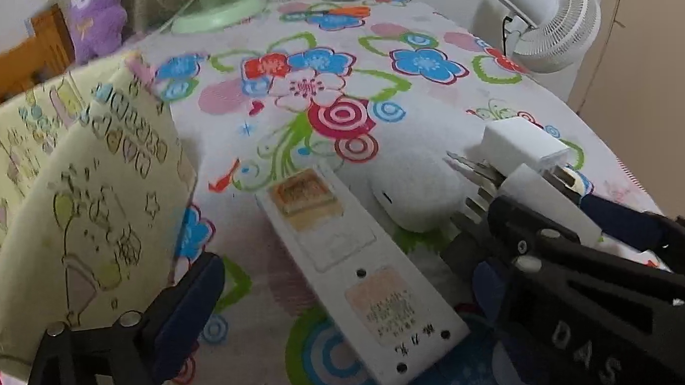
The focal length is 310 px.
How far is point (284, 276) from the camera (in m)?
0.145
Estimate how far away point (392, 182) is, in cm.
16.4
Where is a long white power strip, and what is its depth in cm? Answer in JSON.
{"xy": [360, 268], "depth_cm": 12.8}
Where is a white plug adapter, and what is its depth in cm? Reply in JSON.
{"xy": [523, 147], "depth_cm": 14.9}
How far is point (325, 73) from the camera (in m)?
0.284
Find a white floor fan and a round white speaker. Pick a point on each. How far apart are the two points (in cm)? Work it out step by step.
White floor fan: pixel (550, 20), depth ≈ 52.6 cm
Round white speaker: pixel (417, 189), depth ≈ 15.8 cm
Offset in the image plane ≈ 56.4 cm
Depth offset = 52.6 − 15.8 = 36.8 cm
Total distance = √(offset in the image plane² + depth offset²) = √(56.4² + 36.8²) = 67.3 cm
